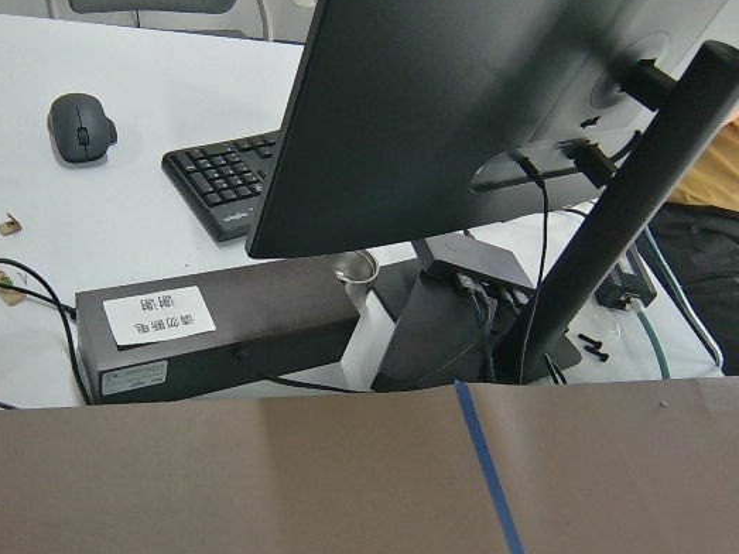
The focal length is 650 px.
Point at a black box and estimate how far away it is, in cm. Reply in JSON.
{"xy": [260, 335], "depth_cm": 53.3}
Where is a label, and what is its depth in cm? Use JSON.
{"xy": [161, 321], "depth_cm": 52.2}
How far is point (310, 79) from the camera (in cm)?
36.8
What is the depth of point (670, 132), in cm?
44.6
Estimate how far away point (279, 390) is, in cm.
58.4
